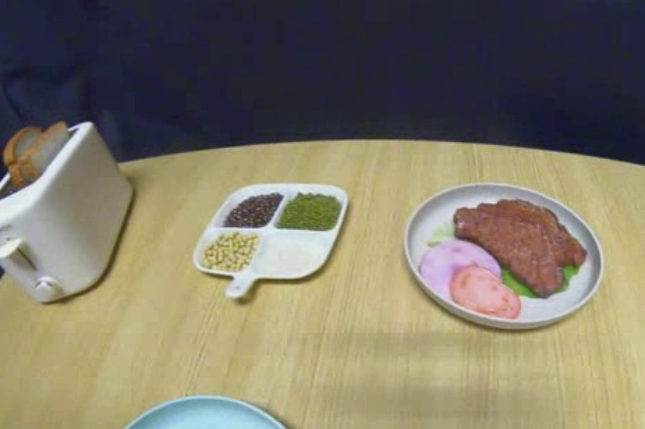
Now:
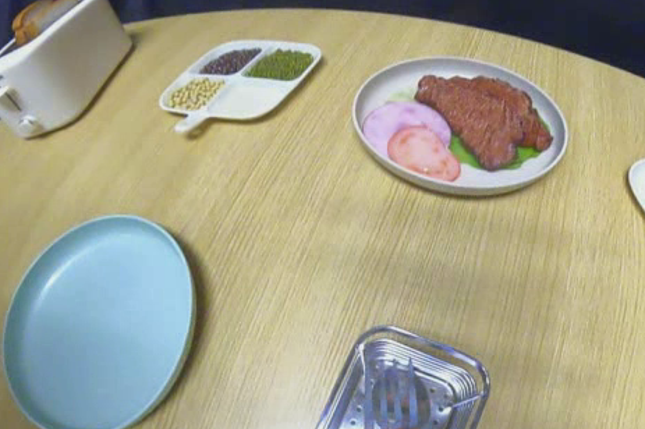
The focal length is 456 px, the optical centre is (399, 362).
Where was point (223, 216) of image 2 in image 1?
[308, 387]
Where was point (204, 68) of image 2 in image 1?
[228, 220]
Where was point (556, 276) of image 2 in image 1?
[630, 382]
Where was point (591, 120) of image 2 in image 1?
[604, 220]
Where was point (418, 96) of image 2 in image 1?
[458, 233]
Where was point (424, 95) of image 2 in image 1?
[463, 231]
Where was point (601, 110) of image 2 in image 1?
[607, 207]
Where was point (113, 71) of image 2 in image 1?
[123, 222]
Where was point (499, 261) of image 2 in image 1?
[580, 381]
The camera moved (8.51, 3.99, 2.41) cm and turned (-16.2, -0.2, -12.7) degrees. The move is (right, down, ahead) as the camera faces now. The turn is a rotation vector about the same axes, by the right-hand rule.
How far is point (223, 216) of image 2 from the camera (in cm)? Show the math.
Match in image 1: (308, 387)
Lens distortion: too large to triangulate
Depth by eye ≈ 35.7 cm
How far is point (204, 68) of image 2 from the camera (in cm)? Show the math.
Match in image 1: (228, 220)
Lens distortion: too large to triangulate
Depth by eye ≈ 38.2 cm
